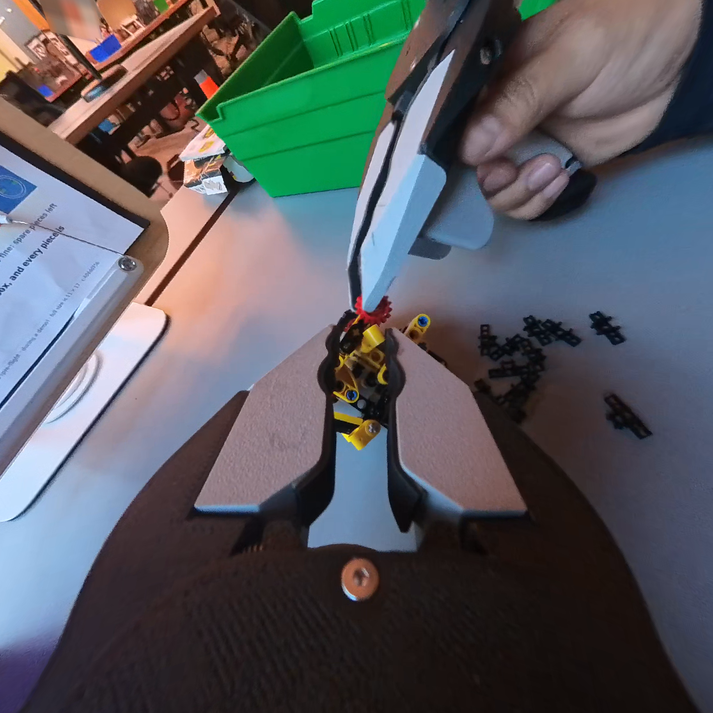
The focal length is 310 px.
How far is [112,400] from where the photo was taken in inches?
12.07

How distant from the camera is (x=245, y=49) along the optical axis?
3.955 m

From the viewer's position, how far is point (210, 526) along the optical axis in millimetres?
61

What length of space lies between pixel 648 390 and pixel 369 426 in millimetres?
131

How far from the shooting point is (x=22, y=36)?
4.194 meters

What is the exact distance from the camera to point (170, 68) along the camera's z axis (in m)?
1.594

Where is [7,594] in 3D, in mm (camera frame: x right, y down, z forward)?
(-254, 174, 234)

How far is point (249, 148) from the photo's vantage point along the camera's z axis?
330mm

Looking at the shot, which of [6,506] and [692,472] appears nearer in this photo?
[692,472]

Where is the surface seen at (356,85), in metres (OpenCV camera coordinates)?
(0.000, -0.201, 0.236)

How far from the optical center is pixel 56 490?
0.272 meters

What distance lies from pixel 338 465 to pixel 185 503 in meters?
0.127

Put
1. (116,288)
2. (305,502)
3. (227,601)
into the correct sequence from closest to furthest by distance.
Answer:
(227,601) < (305,502) < (116,288)

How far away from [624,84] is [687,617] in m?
0.214

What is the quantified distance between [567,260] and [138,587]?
23.9 centimetres

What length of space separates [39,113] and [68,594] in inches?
101.95

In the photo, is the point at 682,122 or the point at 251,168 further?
the point at 251,168

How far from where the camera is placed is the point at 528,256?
205 mm

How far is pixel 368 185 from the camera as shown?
0.544ft

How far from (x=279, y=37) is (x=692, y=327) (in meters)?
0.493

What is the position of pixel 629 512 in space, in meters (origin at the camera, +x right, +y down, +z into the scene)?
(0.112, 0.064, 0.124)

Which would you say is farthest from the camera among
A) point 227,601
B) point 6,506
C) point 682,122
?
point 6,506

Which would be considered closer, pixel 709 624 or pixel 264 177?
pixel 709 624
